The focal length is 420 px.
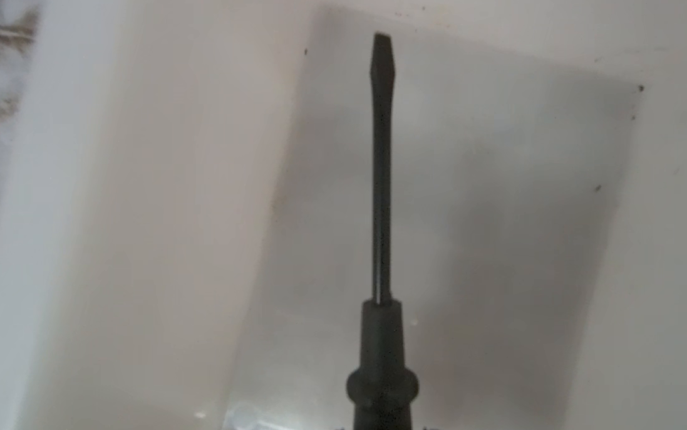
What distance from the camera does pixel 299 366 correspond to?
129mm

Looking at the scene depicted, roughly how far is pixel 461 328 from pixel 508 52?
0.077 meters

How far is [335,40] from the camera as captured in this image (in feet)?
0.416

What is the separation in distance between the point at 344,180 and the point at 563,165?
6.5 cm

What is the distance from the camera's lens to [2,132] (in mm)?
145

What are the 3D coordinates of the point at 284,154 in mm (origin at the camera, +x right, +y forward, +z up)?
(-17, 129, 17)

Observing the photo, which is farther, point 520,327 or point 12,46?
point 12,46

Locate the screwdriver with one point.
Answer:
(382, 170)

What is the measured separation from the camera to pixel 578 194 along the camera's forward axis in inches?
4.64

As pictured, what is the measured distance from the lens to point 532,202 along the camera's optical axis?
0.120 m

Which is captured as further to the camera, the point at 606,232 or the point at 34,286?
the point at 606,232

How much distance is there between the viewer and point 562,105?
118mm

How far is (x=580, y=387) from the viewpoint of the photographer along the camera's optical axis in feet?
0.386

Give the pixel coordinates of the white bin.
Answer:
(104, 170)

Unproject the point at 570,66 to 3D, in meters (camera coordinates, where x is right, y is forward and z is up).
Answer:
(0.067, 0.117, 0.040)

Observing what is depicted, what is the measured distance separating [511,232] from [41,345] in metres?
0.109

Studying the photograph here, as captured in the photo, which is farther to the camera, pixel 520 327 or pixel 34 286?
pixel 520 327

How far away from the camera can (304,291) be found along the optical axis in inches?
5.08

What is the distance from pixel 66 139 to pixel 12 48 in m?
0.119
